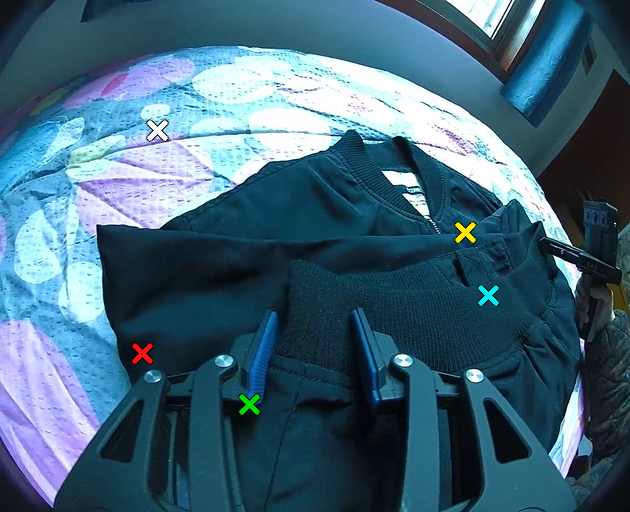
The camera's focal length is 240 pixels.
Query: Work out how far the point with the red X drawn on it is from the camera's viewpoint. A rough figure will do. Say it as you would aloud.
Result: nine centimetres
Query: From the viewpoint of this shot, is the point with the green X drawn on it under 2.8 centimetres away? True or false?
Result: false
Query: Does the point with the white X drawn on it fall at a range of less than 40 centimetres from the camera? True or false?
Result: true
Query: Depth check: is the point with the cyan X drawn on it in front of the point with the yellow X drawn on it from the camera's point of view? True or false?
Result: true
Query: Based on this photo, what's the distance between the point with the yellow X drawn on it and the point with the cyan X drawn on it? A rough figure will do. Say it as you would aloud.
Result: eight centimetres
